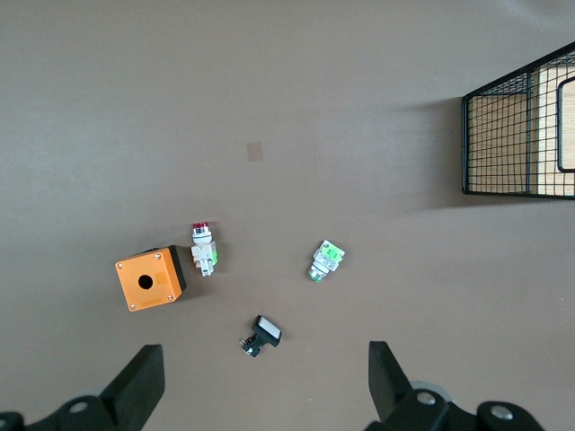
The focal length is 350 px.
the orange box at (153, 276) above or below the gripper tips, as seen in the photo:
above
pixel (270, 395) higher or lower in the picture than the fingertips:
lower
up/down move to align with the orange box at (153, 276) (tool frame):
down by 2.0 inches
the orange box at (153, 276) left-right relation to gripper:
left
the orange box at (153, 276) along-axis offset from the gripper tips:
13.5 inches
